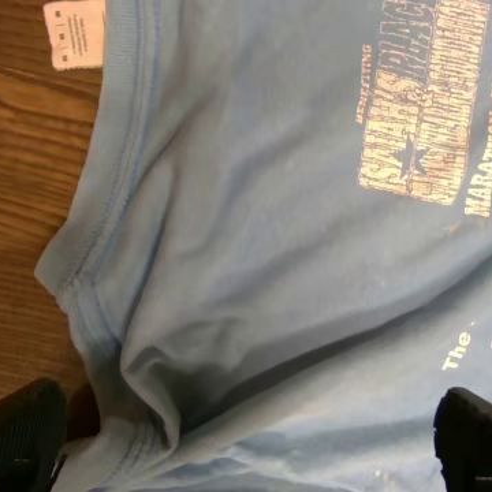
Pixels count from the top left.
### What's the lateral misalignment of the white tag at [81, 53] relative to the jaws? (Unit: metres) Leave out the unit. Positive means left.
0.072

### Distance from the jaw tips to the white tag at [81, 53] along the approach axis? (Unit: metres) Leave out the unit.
0.130

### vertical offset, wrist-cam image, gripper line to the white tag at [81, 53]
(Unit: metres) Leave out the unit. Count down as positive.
-0.064

